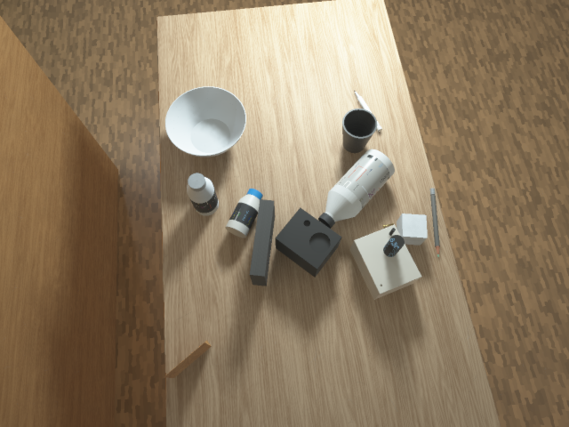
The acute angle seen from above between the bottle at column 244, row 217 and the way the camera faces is 23 degrees.
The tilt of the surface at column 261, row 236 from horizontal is 0 degrees.
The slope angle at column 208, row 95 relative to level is 62 degrees.
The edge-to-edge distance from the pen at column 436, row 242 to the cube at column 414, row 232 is 25 mm.
